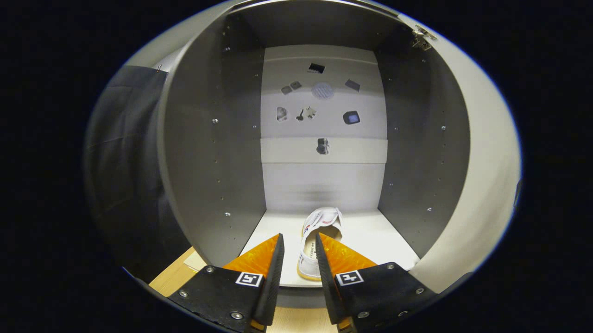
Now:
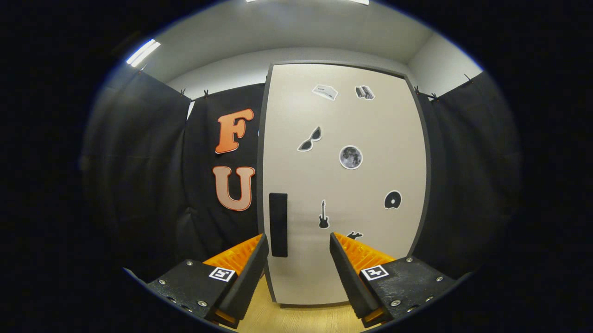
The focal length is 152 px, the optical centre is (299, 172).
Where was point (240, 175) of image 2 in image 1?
hidden
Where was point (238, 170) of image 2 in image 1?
hidden
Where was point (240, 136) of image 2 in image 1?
hidden
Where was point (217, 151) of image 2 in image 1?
hidden
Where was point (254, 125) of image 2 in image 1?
hidden
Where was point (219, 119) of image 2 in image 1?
hidden
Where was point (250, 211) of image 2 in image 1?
hidden
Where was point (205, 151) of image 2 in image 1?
hidden
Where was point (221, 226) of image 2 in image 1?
hidden
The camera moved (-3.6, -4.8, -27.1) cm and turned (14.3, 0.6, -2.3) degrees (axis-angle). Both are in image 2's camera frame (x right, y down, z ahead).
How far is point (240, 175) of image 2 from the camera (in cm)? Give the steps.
In image 1: hidden, so can't triangulate
Depth by eye ≈ 92.6 cm
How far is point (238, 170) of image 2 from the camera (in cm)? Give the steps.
In image 1: hidden, so can't triangulate
Depth by eye ≈ 92.6 cm
